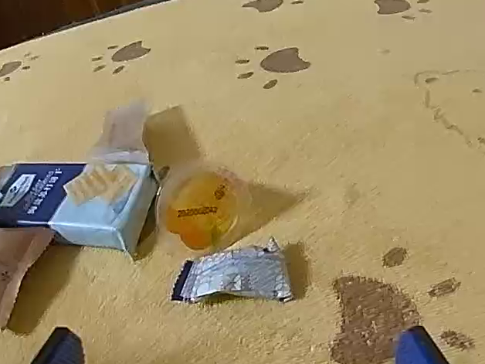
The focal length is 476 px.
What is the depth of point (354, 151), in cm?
26.5
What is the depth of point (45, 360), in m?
0.096
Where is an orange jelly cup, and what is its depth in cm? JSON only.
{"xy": [202, 206], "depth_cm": 22.3}
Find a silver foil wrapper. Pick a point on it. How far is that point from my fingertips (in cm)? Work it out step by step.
Where the fingertips would meet: pixel (239, 340), depth ≈ 12.9 cm
Silver foil wrapper: pixel (237, 276), depth ≈ 20.1 cm
Forward = object depth − fingertip depth = 20.1 − 12.9 = 7.2 cm
Right of the fingertips ≈ 0.0 cm
Down from the fingertips ≈ -0.8 cm
Distance = √(forward² + right² + down²) = √(7.2² + 0.0² + (-0.8)²) = 7.2 cm
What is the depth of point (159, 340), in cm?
20.1
